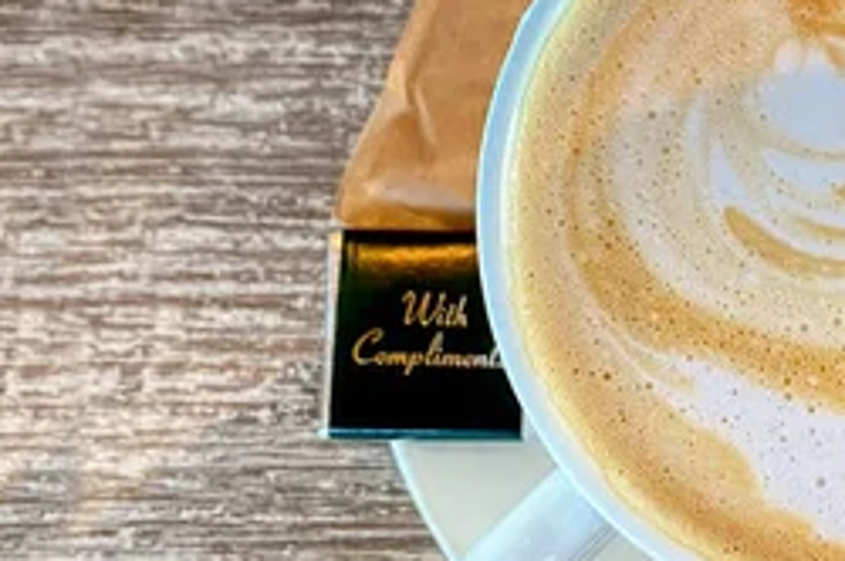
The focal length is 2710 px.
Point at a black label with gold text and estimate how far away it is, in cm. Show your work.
Pixel: (410, 339)
Edges: (366, 231), (451, 434)
Size in pixels = √((451 - 366)² + (434 - 231)²) = 220 px
Real size ≈ 3.2 cm
Distance from the camera = focal length × real size / size in pixels = 2710 × 3.2 / 220 = 39.4 cm
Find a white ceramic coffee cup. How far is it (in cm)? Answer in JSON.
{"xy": [586, 488], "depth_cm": 36.1}
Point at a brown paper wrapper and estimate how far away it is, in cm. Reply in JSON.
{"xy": [444, 76], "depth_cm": 39.7}
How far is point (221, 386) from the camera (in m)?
0.419
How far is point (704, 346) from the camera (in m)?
0.371
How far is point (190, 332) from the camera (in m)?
0.420
